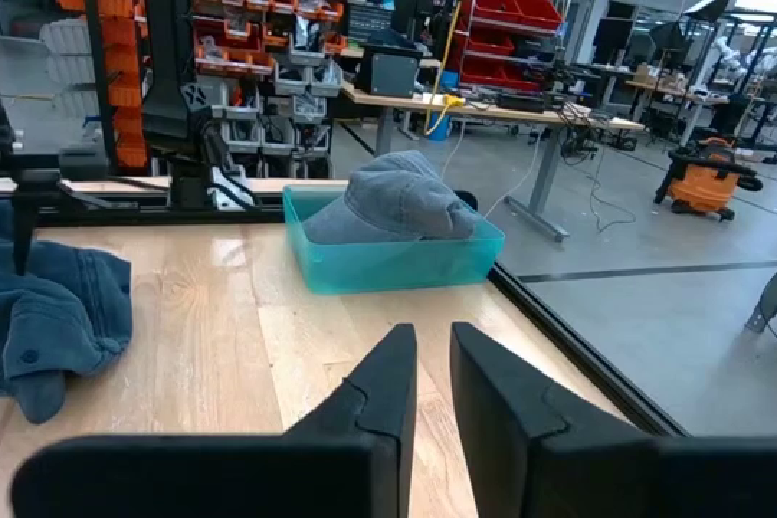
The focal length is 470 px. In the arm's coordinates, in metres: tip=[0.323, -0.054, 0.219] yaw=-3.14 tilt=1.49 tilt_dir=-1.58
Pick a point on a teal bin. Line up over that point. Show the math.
Teal bin: pixel (356, 266)
Going straight down, the gripper lands: below the image
Gap right in the image ≈ -0.024 m
Gap up in the image ≈ 0.382 m
Image right, in the arm's axes = (cos(yaw), sin(yaw)) = (cos(-3.14), sin(-3.14)) = (-1.000, -0.002)
Image up, in the arm's axes = (-sin(yaw), cos(yaw)) = (0.002, -1.000)
Move = gap right × image right + gap up × image up = -0.024 × (-1.000, -0.002) + 0.382 × (0.002, -1.000) = (0.025, -0.382) m
Target = tip + move = (0.323, -0.054) + (0.025, -0.382) = (0.348, -0.436) m
Length of the move = √(0.025² + (-0.382)²) = 0.383 m
Lined up before the move (within 0.02 m)? 0.383 ≥ 0.02, so no
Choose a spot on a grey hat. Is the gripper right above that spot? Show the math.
Grey hat: pixel (397, 206)
Going straight down, the gripper lands: below the image
Gap right in the image ≈ 0.015 m
Gap up in the image ≈ 0.407 m
Image right, in the arm's axes = (cos(yaw), sin(yaw)) = (cos(-3.14), sin(-3.14)) = (-1.000, -0.002)
Image up, in the arm's axes = (-sin(yaw), cos(yaw)) = (0.002, -1.000)
Move = gap right × image right + gap up × image up = 0.015 × (-1.000, -0.002) + 0.407 × (0.002, -1.000) = (-0.014, -0.407) m
Target = tip + move = (0.323, -0.054) + (-0.014, -0.407) = (0.309, -0.461) m
Length of the move = √((-0.014)² + (-0.407)²) = 0.407 m
Lined up (within 0.02 m)? 0.407 ≥ 0.02, so no
